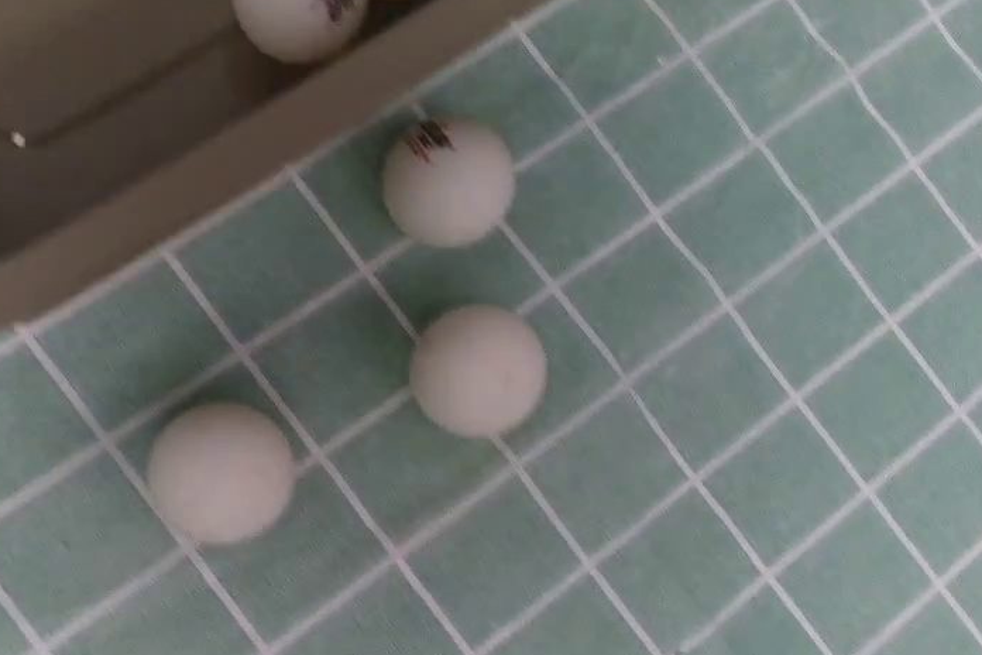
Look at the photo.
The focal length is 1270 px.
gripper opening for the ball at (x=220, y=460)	0.04 meters.
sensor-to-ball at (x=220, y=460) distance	0.33 meters.
